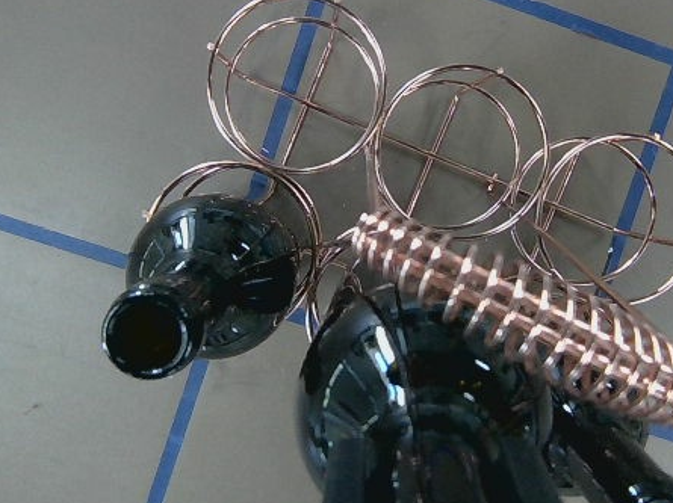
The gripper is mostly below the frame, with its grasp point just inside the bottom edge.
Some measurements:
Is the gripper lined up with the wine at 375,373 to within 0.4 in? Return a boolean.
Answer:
false
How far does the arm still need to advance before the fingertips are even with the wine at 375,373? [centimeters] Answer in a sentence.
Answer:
The along-axis distance from the fingertips to the wine at 375,373 works out to 2.7 cm.
